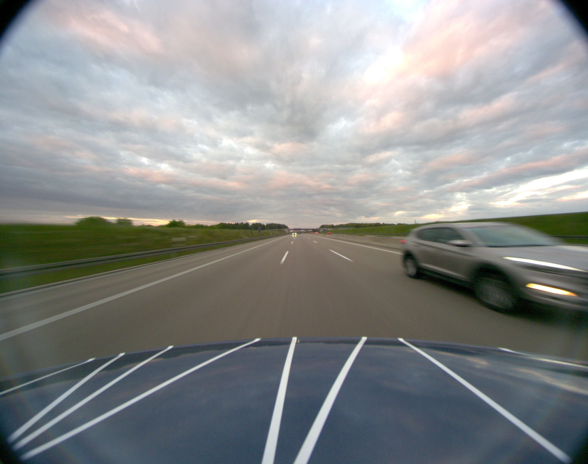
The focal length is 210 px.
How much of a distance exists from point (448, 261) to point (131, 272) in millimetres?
12985

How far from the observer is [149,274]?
9.13m

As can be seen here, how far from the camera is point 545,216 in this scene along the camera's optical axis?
27957 mm

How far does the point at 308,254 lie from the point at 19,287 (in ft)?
43.1

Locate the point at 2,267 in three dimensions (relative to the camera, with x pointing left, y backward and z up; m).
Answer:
(11.68, -8.23, -1.31)

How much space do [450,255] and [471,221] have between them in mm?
42975

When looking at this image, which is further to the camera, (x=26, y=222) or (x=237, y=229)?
(x=237, y=229)

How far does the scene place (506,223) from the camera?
31.5 metres

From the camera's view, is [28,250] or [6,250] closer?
[6,250]

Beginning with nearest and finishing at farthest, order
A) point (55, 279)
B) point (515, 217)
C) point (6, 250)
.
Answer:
point (55, 279)
point (6, 250)
point (515, 217)

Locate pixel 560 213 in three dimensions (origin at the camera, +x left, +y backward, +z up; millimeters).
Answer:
(-34272, -26652, 2695)

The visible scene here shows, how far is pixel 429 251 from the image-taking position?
21.8 feet

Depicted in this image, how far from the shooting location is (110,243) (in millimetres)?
13519

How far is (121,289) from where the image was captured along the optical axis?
6.57m

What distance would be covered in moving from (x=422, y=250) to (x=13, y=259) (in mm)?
16284

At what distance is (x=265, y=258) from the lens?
43.9 feet

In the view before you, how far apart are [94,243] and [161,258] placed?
3.82 meters

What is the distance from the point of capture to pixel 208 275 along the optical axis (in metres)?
8.50

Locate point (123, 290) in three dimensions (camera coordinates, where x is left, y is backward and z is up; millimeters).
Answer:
(5427, -6547, -1773)

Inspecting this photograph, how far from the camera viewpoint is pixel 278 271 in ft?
29.0

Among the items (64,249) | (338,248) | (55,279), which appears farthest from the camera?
(338,248)

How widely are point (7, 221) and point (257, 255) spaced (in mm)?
12375

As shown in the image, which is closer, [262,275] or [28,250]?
[262,275]
